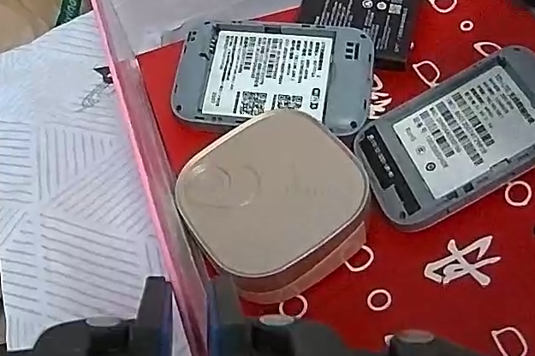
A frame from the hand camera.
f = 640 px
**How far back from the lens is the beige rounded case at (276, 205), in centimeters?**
25.8

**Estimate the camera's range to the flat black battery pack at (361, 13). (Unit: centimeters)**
32.9

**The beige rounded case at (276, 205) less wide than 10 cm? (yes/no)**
Yes

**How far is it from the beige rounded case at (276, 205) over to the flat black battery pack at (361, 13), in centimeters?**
13.2

